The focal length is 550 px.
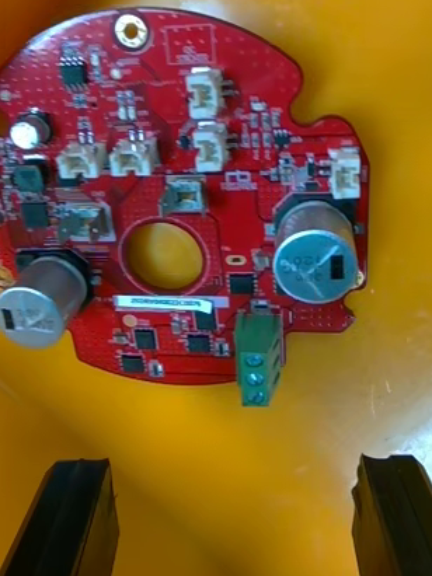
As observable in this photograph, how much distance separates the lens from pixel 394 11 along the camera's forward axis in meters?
0.105

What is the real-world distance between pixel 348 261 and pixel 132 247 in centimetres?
5.3

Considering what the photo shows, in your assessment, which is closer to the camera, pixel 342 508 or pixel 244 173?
pixel 244 173

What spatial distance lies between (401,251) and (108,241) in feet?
0.221

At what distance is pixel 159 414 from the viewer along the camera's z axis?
15.4 cm

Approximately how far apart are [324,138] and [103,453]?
0.354ft

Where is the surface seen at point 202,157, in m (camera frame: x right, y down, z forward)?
(-0.003, -0.026, 0.106)

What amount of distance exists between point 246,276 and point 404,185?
4.1 cm

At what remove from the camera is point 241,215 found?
11.8 cm

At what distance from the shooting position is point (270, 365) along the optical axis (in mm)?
124

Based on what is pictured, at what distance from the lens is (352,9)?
4.19 inches

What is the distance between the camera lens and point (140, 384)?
151 mm

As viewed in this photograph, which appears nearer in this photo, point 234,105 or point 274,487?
point 234,105

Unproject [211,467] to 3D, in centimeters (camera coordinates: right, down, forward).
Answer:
(-0.1, 4.9, 15.8)

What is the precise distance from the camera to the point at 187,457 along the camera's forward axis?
15.8cm

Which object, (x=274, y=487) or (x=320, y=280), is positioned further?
(x=274, y=487)

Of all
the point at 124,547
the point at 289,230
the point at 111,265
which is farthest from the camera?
the point at 124,547

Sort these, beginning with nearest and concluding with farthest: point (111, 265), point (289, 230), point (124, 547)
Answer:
point (289, 230) < point (111, 265) < point (124, 547)

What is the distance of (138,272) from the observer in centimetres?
13.3

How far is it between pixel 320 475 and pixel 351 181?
86mm

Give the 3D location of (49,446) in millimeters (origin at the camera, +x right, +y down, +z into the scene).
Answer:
(-44, 42, 156)

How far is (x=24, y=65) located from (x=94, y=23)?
1.8cm

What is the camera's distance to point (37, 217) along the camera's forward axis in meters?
0.126
